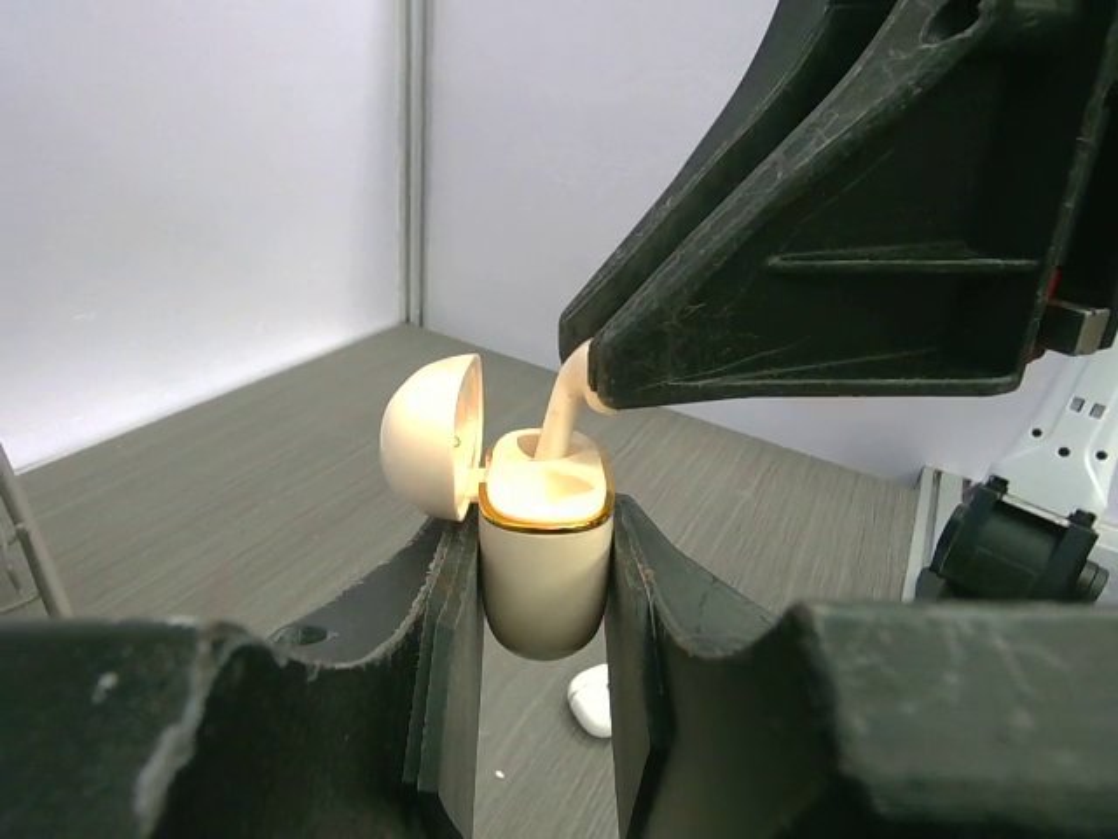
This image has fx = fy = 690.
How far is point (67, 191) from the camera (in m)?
0.590
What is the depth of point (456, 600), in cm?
9.5
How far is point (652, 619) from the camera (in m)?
0.080
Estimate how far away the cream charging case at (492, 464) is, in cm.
11.3
